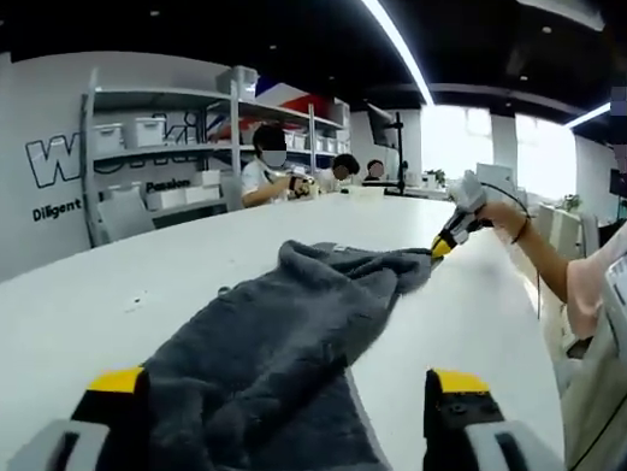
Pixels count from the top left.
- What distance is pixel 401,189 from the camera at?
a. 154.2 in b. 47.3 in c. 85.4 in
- c.
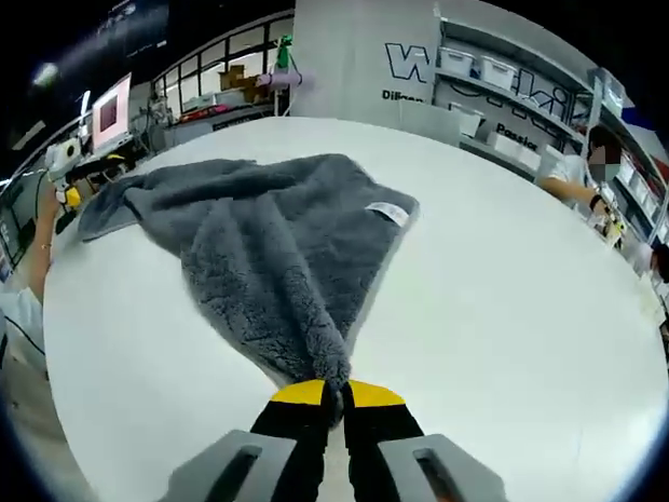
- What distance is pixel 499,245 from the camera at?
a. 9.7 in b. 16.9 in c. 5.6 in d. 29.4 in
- a.
